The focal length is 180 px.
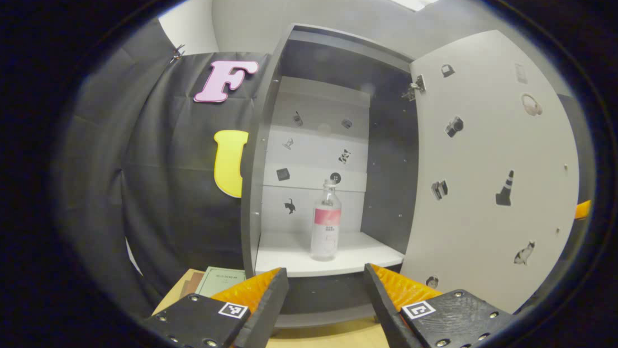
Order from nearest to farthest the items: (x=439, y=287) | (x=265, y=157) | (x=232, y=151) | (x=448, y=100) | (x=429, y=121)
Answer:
1. (x=439, y=287)
2. (x=448, y=100)
3. (x=429, y=121)
4. (x=265, y=157)
5. (x=232, y=151)

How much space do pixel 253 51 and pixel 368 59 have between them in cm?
74.3

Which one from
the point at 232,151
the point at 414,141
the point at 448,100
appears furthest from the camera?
the point at 232,151

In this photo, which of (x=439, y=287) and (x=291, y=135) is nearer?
(x=439, y=287)

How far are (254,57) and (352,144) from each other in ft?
2.494

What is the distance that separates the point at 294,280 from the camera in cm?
52.4

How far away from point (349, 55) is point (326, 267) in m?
0.571

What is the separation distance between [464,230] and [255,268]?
1.308ft

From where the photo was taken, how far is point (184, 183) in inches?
24.29

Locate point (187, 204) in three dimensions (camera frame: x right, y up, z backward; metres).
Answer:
(-0.513, -0.137, -0.616)

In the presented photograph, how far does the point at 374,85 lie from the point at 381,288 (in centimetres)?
64.5

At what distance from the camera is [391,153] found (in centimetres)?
48.0

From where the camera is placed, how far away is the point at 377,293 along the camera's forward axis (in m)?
0.090

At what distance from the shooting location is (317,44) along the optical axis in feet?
1.048

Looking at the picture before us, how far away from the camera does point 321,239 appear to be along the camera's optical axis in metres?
0.359

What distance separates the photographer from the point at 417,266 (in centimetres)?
29.6

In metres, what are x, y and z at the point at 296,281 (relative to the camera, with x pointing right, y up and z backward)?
(-0.053, -0.418, -0.513)

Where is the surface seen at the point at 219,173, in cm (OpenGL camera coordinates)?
(-36.1, 0.4, -66.1)

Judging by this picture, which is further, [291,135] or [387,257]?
[291,135]

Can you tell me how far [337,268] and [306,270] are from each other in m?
0.066

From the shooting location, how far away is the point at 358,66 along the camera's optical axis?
0.412 metres

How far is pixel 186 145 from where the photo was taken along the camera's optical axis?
0.628 m

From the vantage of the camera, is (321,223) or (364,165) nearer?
(321,223)
